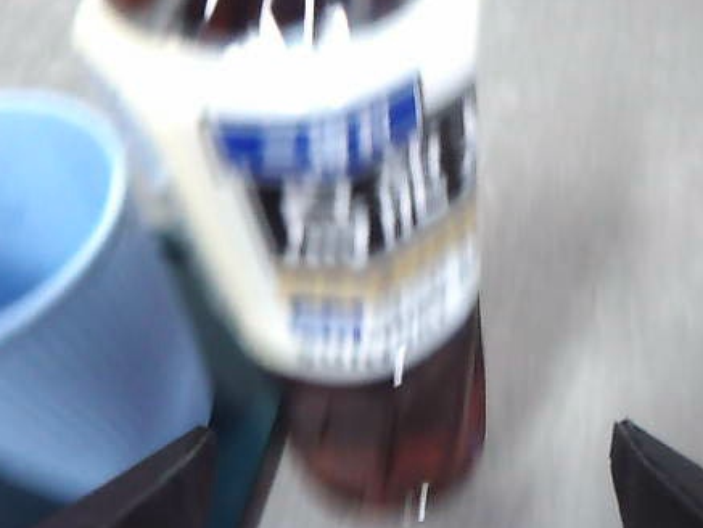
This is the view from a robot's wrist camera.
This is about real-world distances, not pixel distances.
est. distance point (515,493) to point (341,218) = 14.8 centimetres
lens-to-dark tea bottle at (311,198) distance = 10.8 centimetres
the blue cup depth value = 23.3 centimetres
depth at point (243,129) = 9.9 centimetres
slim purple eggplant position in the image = Slim purple eggplant not visible
